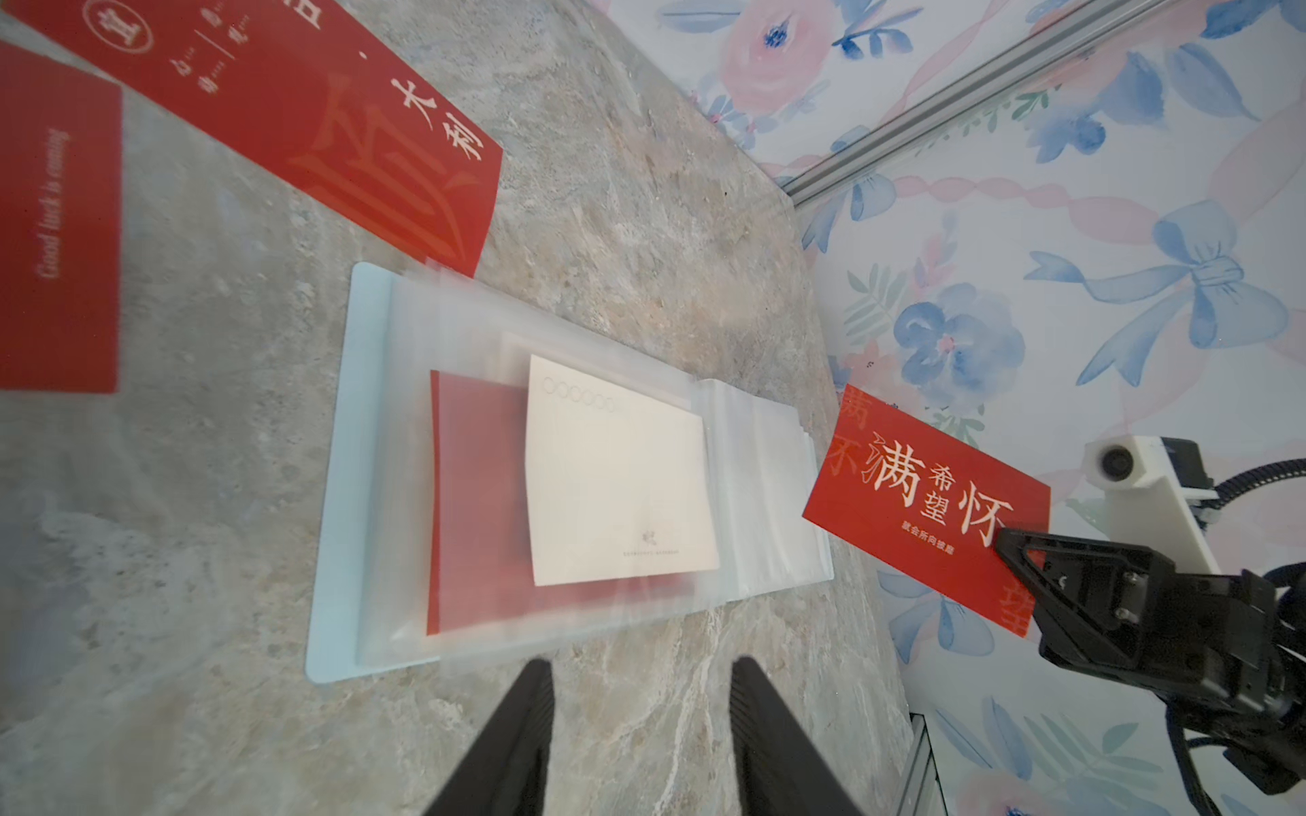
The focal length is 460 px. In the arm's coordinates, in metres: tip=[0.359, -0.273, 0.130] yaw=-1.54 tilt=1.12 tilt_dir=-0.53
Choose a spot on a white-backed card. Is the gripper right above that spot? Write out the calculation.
White-backed card: pixel (619, 508)
Spot straight below the gripper: (423, 653)
Gap right in the image ≈ 0.077 m
Gap up in the image ≈ 0.057 m
Image right, in the arm's axes = (cos(yaw), sin(yaw)) = (cos(-1.54), sin(-1.54)) = (0.031, -1.000)
Image up, in the arm's axes = (-sin(yaw), cos(yaw)) = (1.000, 0.031)
Move = gap right × image right + gap up × image up = 0.077 × (0.031, -1.000) + 0.057 × (1.000, 0.031) = (0.059, -0.075) m
Goal = tip + move = (0.359, -0.273) + (0.059, -0.075) = (0.418, -0.348) m
Length of the move = √(0.059² + (-0.075)²) = 0.095 m
Lined up (within 0.02 m)? 0.095 ≥ 0.02, so no
